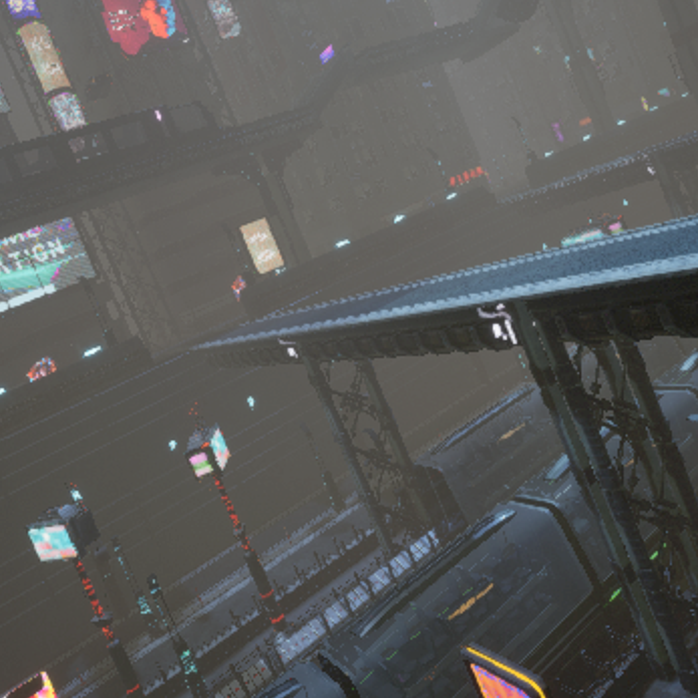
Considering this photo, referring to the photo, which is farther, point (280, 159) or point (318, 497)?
point (280, 159)

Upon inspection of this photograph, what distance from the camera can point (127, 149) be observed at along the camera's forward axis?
127 feet

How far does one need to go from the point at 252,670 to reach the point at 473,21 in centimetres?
5132

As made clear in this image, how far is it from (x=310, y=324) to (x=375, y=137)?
3964 centimetres

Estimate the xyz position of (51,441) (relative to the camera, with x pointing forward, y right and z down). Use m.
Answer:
(35.38, -16.72, 5.05)

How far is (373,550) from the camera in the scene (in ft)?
110

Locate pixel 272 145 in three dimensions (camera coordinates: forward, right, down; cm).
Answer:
(4722, -590, -1557)

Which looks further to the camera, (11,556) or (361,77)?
(361,77)

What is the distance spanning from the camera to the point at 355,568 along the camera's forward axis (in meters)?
32.5

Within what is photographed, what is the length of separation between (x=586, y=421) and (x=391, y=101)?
5041cm

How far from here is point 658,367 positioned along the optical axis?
34660 millimetres

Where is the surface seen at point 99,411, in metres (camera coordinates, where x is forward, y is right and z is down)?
(36.97, -14.63, 3.51)

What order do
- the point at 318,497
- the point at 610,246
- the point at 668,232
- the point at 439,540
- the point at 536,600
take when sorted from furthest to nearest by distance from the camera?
the point at 318,497 > the point at 439,540 > the point at 536,600 > the point at 610,246 > the point at 668,232

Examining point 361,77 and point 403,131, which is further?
point 403,131

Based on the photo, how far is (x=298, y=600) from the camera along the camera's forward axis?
31.2 meters

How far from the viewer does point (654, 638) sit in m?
19.8

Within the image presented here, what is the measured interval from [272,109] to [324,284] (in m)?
23.8

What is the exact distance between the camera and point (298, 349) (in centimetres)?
2986

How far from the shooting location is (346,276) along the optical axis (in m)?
46.4

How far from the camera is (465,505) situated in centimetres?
2966

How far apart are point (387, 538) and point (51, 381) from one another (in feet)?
68.3

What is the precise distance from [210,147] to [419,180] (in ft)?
86.4

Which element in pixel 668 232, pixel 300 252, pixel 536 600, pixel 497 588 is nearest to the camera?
pixel 668 232
